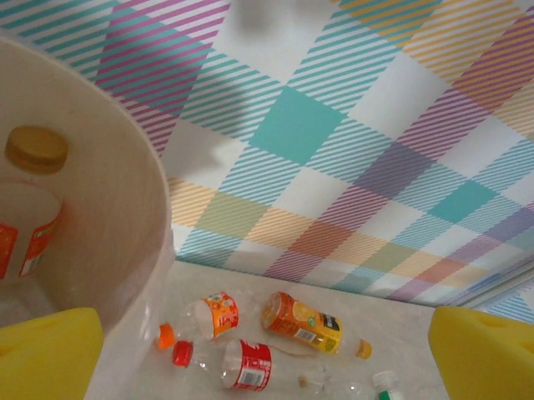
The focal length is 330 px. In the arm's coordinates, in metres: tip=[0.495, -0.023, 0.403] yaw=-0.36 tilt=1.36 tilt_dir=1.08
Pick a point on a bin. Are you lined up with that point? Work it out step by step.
Bin: at (106, 262)
Going straight down, the gripper lands: below the image
Error right in the image ≈ -0.048 m
Error up in the image ≈ 0.147 m
Image right, in the arm's axes = (cos(yaw), sin(yaw)) = (cos(-0.36), sin(-0.36)) = (0.936, -0.352)
Image up, in the arm's axes = (-sin(yaw), cos(yaw)) = (0.352, 0.936)
Move = error right × image right + error up × image up = -0.048 × (0.936, -0.352) + 0.147 × (0.352, 0.936) = (0.007, 0.154) m
Goal = tip + move = (0.495, -0.023) + (0.007, 0.154) = (0.502, 0.131) m
Distance to move = √(0.007² + 0.154²) = 0.154 m
Lined up (within 0.02 m)? 0.154 ≥ 0.02, so no
